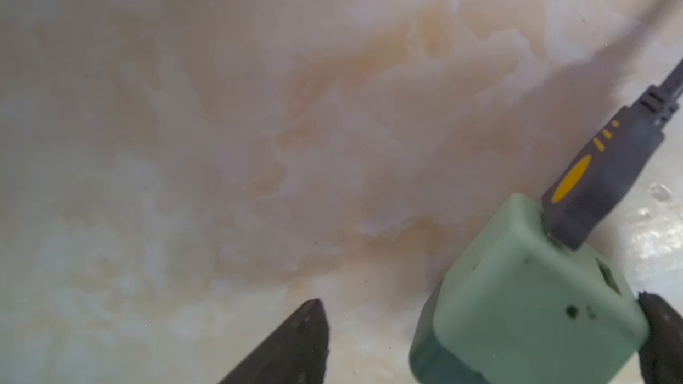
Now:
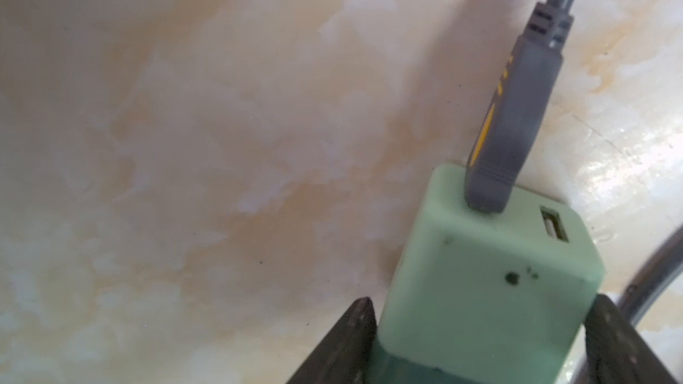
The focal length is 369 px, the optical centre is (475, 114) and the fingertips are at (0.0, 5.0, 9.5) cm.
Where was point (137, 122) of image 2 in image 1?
[300, 137]
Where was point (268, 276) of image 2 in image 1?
[367, 295]
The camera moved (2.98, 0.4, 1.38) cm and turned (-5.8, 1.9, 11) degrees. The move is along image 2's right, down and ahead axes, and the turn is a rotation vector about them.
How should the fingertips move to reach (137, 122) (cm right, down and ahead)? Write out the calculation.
Match in image 1: (300, 137)
Lens distortion: small
Without the rotation = (300, 137) rotated by (5.8, -1.9, -11) degrees = (290, 134)
Shift in x = 290 − 137 = 153 px
Pixels from centre = 290 − 475 = -185 px
Depth = (focal length × move right − pixels from centre × move ahead) ÷ shift = (369 × 2.98 − (-185) × 1.38) ÷ 153 = (1099.62 − (-255.3)) ÷ 153 = 1354.92 ÷ 153 = 8.9 cm
Right of the camera = (x − centre x) × depth ÷ focal length = (137 − 475) × 8.9 ÷ 369 = -8.2 cm
Down from the camera = (y − centre y) × depth ÷ focal length = (122 − 114) × 8.9 ÷ 369 = 0.2 cm
Offset = (right, down, depth) − fingertips = (-8.2, 0.2, 8.9) − (0.0, 5.0, 9.5) = (-8.2, -4.8, -0.6) cm
Between the fingers? no
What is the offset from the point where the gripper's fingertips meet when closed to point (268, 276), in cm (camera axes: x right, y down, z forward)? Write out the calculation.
Match in image 1: (367, 295)
Lens distortion: small
Without the rotation = (367, 295) rotated by (5.8, -1.9, -11) degrees = (391, 270)
Shift in x = 391 − 268 = 123 px
Pixels from centre = 391 − 475 = -84 px
Depth = (focal length × move right − pixels from centre × move ahead) ÷ shift = (369 × 2.98 − (-84) × 1.38) ÷ 123 = (1099.62 − (-115.92)) ÷ 123 = 1215.54 ÷ 123 = 9.9 cm
Right of the camera ≈ -5.6 cm
Down from the camera ≈ 4.1 cm
Offset = (right, down, depth) − fingertips = (-5.6, 4.1, 9.9) − (0.0, 5.0, 9.5) = (-5.6, -0.9, 0.4) cm
Between the fingers? no
